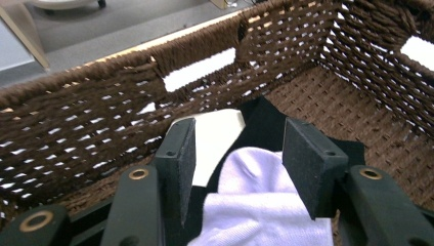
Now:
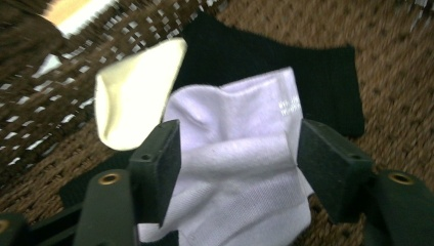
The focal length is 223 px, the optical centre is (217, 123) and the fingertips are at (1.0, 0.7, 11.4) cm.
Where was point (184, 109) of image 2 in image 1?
[242, 162]
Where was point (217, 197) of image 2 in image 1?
[259, 236]
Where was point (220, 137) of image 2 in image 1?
[267, 189]
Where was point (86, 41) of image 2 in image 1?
[177, 98]
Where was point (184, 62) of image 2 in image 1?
[245, 129]
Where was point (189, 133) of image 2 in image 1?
[241, 182]
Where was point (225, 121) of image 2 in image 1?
[276, 177]
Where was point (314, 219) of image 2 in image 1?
out of view
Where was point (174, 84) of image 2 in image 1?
[235, 144]
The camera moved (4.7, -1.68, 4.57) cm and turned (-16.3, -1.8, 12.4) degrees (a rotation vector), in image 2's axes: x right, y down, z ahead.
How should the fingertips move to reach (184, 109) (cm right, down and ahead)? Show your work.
Same point in image 1: (242, 162)
Lens distortion: small
Corrected for the turn = (242, 162) rotated by (16.3, 1.8, -12.4) degrees = (250, 92)
Shift in x = 250 − 184 = 66 px
Pixels from centre = 250 − 217 = 33 px
Depth = (focal length × move right − pixels from centre × move ahead) ÷ shift = (223 × 4.7 − 33 × 4.57) ÷ 66 = (1048.1 − 150.81) ÷ 66 = 897.29 ÷ 66 = 13.6 cm
Right of the camera = (x − centre x) × depth ÷ focal length = (184 − 217) × 13.6 ÷ 223 = -2.0 cm
Down from the camera = (y − centre y) × depth ÷ focal length = (109 − 123) × 13.6 ÷ 223 = -0.9 cm
Offset = (right, down, depth) − fingertips = (-2.0, -0.9, 13.6) − (1.0, 0.7, 11.4) = (-3.0, -1.6, 2.2) cm
Between the fingers? no
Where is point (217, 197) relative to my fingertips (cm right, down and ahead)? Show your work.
Same point in image 1: (259, 236)
Lens distortion: small
Corrected for the turn = (259, 236) rotated by (16.3, 1.8, -12.4) degrees = (277, 155)
Shift in x = 277 − 217 = 60 px
Pixels from centre = 277 − 217 = 60 px
Depth = (focal length × move right − pixels from centre × move ahead) ÷ shift = (223 × 4.7 − 60 × 4.57) ÷ 60 = (1048.1 − 274.2) ÷ 60 = 773.9 ÷ 60 = 12.9 cm
Right of the camera = (x − centre x) × depth ÷ focal length = (217 − 217) × 12.9 ÷ 223 = 0.0 cm
Down from the camera = (y − centre y) × depth ÷ focal length = (197 − 123) × 12.9 ÷ 223 = 4.3 cm
Offset = (right, down, depth) − fingertips = (0.0, 4.3, 12.9) − (1.0, 0.7, 11.4) = (-1.0, 3.6, 1.5) cm
Between the fingers? no
